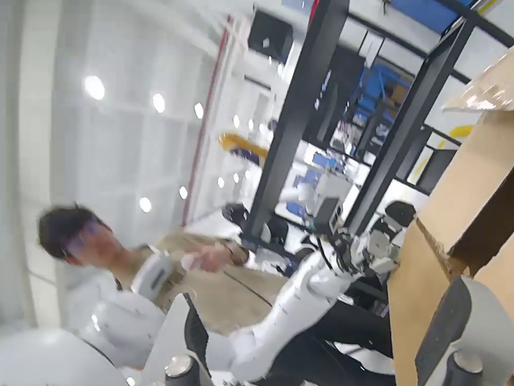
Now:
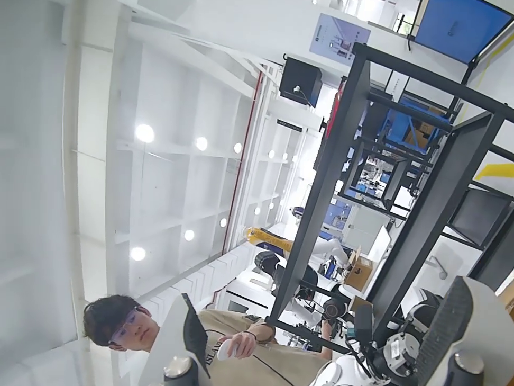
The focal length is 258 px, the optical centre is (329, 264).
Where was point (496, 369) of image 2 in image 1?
on the gripper
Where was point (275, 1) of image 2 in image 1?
out of view
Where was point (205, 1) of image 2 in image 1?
out of view
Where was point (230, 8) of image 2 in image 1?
out of view
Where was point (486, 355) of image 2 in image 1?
on the gripper
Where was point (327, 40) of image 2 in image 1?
out of view
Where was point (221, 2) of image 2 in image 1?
out of view
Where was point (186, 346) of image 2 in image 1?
on the gripper
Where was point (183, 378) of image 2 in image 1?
on the gripper
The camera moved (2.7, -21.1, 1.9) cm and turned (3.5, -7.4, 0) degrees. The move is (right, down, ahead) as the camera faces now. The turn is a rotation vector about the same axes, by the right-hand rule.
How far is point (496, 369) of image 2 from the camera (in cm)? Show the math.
Same point in image 1: it moves with the camera, so can't triangulate
Depth ≈ 7.4 cm
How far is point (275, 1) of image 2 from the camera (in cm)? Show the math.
Same point in image 1: out of view, so can't triangulate
Depth ≈ 276.5 cm
